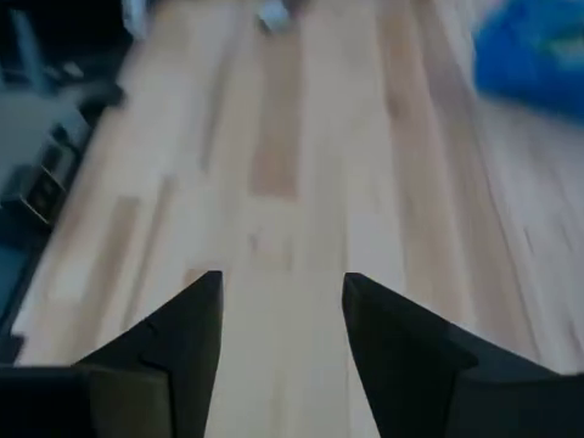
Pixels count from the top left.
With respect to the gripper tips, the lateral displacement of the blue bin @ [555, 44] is 29 centimetres right.
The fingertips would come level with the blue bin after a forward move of 32 centimetres.
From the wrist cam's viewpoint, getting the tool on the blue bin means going up.
